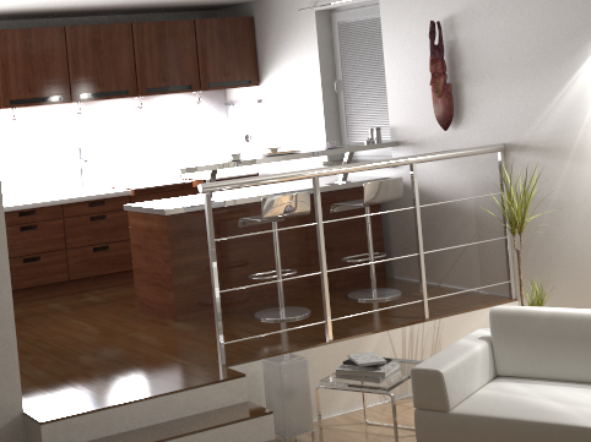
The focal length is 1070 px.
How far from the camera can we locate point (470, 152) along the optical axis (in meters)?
7.18

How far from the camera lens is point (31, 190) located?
29.7 feet

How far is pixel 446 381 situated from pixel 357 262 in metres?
2.98

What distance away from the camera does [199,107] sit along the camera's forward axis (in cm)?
1010

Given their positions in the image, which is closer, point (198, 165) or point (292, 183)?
point (198, 165)

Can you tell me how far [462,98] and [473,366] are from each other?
8.29 feet

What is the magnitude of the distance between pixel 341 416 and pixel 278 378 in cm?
74

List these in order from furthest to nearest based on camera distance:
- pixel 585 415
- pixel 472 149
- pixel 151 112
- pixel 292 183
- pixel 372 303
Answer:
pixel 151 112
pixel 292 183
pixel 372 303
pixel 472 149
pixel 585 415

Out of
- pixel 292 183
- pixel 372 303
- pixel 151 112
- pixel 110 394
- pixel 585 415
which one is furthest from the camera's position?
pixel 151 112

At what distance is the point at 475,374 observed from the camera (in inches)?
223

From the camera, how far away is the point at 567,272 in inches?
279

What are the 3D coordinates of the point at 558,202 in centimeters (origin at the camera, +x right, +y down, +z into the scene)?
(165, -13, 704)

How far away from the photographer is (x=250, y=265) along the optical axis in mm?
7788

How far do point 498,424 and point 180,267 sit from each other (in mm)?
2882

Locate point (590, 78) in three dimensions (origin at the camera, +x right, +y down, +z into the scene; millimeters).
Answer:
(1772, -869, 6680)

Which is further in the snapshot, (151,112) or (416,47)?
(151,112)

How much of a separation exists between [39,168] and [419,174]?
3.35 meters

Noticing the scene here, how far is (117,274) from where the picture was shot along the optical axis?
907 cm

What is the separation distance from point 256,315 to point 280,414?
1411 mm

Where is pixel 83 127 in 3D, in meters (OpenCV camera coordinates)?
(-1.89, -0.83, 9.45)

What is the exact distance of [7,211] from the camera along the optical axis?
8.43 meters

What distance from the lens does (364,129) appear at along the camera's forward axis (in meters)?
8.79

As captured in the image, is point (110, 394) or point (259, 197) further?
point (259, 197)
